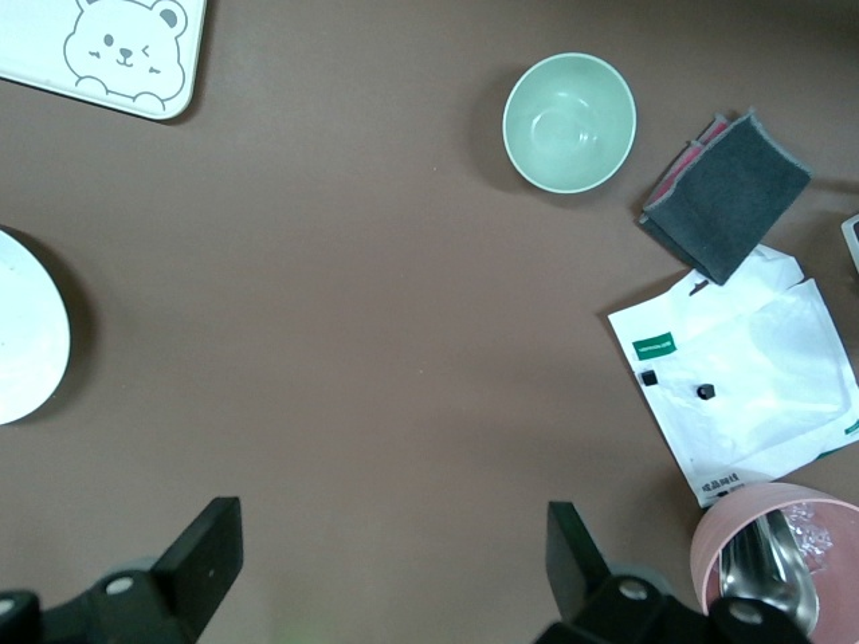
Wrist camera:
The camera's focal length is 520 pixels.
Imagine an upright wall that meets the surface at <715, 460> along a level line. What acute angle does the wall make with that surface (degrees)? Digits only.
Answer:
89
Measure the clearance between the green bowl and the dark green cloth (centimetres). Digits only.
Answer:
5.7
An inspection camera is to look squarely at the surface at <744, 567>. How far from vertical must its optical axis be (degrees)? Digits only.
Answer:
16
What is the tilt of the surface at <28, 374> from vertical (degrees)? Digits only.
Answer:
64
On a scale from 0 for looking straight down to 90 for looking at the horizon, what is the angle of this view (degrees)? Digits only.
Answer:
12
